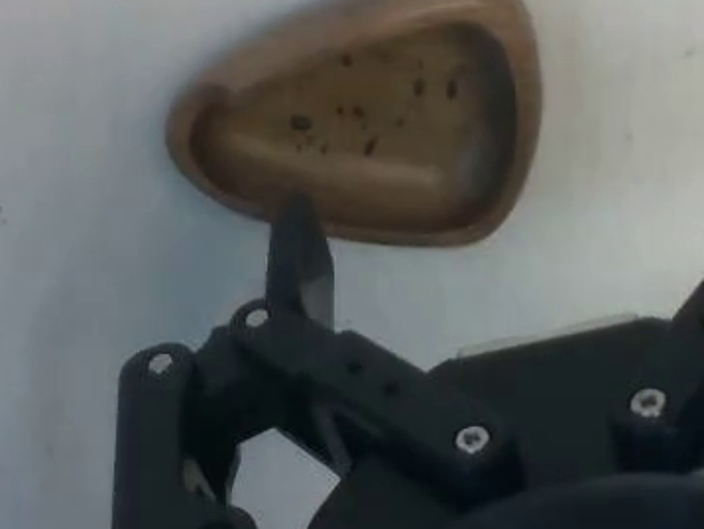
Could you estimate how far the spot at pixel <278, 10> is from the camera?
About 309 mm
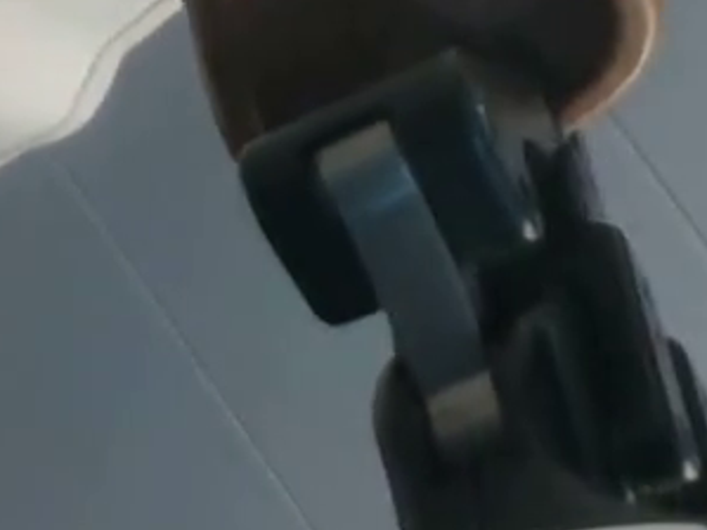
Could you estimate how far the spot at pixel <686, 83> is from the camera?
About 1076 mm
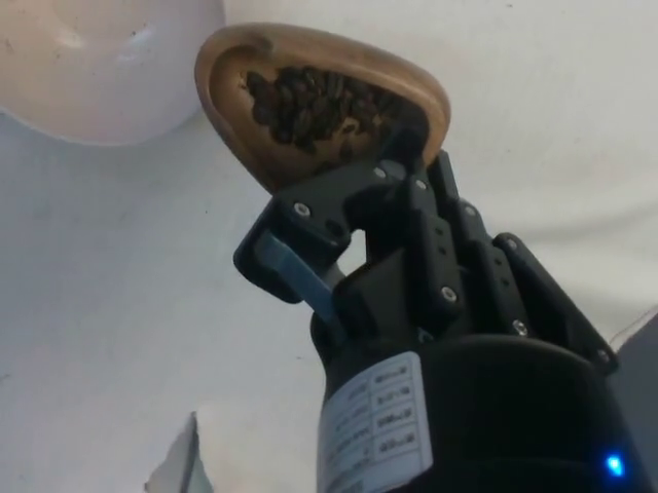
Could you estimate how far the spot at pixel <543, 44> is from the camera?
About 401 mm
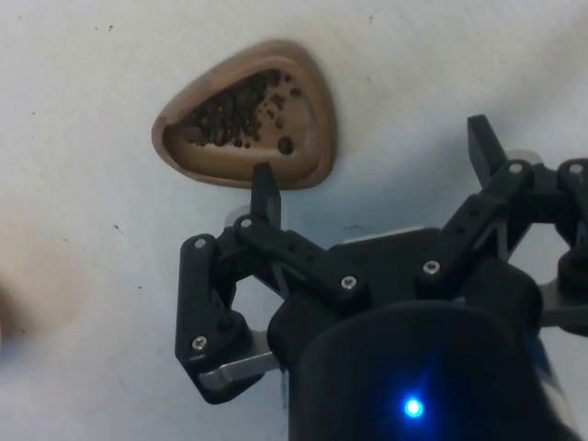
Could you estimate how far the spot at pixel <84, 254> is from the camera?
About 365 mm
